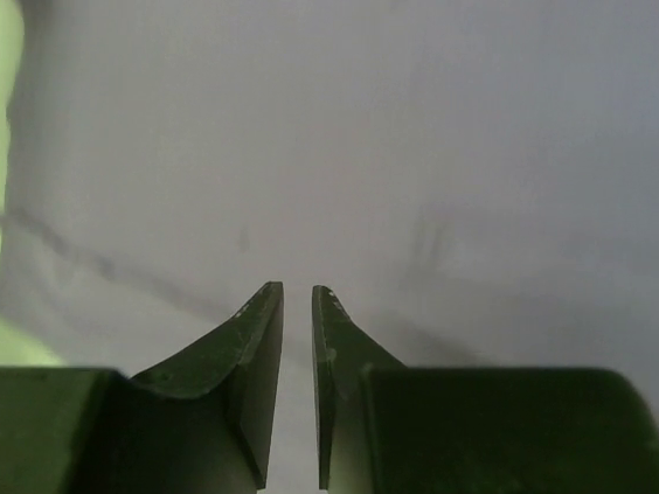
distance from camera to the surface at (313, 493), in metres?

0.255 m.

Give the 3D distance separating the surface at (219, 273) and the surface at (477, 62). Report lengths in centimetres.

19.1 cm.

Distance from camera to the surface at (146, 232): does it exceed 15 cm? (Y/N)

Y.

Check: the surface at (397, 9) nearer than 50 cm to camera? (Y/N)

Y.

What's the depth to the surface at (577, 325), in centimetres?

18.4 cm.

